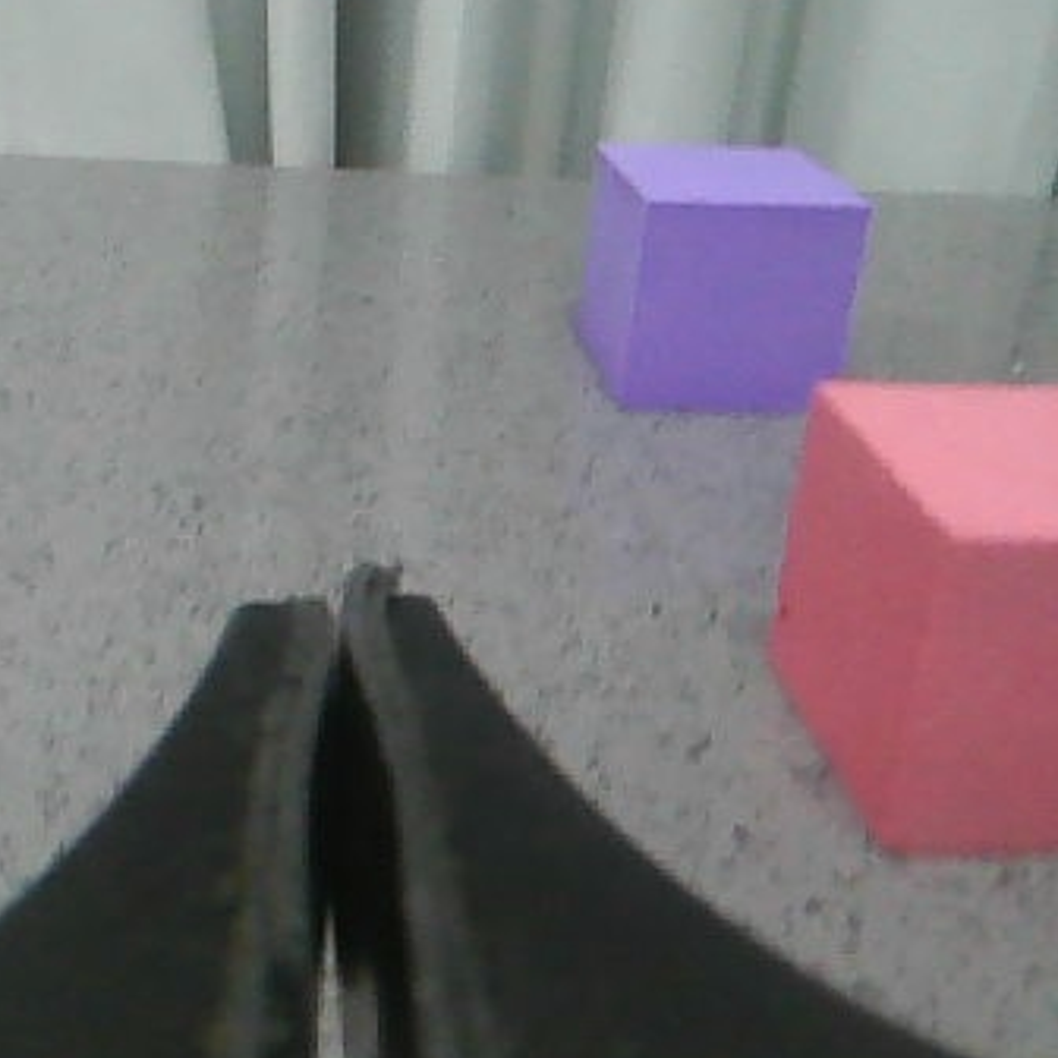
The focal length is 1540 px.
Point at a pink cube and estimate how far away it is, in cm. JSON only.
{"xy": [1031, 609], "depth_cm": 24.4}
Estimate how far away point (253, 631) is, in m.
0.114
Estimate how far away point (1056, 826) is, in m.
0.259
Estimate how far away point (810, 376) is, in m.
0.427
